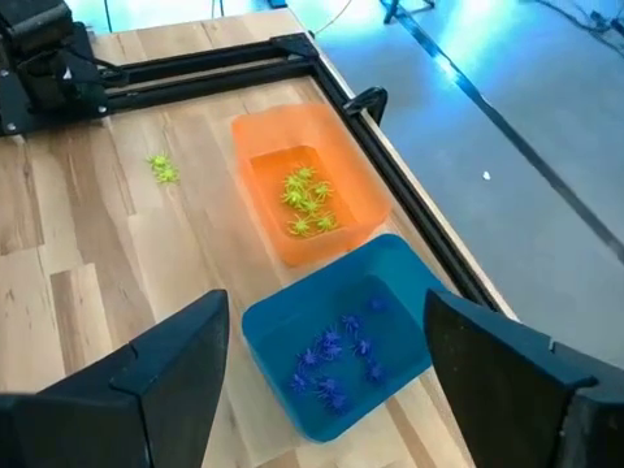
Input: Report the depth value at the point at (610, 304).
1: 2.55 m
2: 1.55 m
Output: 2
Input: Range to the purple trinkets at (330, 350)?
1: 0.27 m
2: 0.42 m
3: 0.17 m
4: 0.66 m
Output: 2
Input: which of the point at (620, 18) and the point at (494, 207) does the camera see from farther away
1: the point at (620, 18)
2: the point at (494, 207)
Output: 1
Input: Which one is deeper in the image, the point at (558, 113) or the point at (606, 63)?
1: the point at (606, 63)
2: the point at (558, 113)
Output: 1
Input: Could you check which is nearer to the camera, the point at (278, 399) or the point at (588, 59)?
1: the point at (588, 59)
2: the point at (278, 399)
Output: 2
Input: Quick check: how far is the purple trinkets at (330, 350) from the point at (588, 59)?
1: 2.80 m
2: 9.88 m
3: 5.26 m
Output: 1
